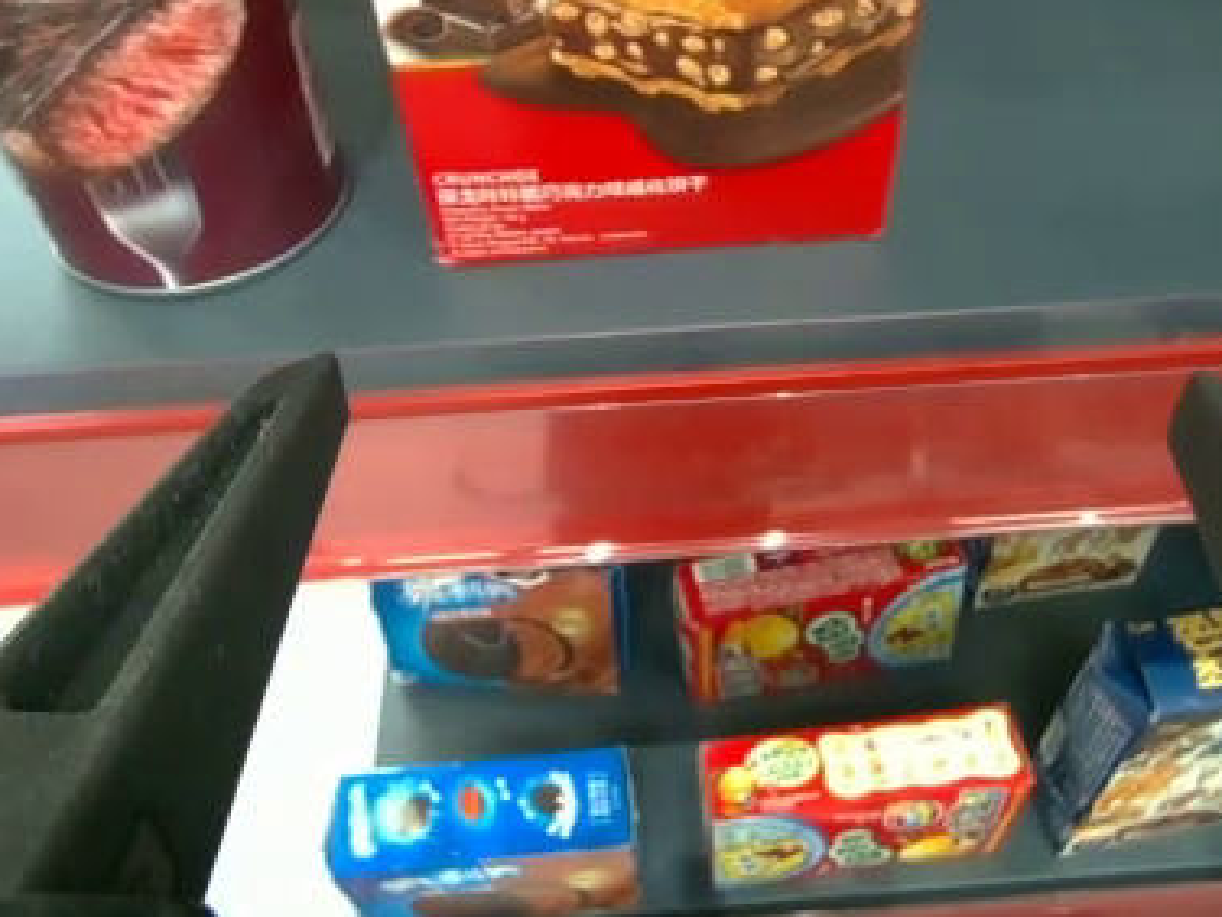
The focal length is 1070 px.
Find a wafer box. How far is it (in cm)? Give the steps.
Position in the image: (648, 14)
Edge pixels: (391, 63), (905, 63)
Span in pixels = 905 - 391 = 514 px
True span ≈ 9.3 cm
Distance = focal length · true span / span in pixels = 1070 · 9.3 / 514 = 19.4 cm
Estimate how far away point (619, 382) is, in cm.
20.7
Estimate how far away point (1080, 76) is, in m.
0.264
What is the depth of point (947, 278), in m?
0.217
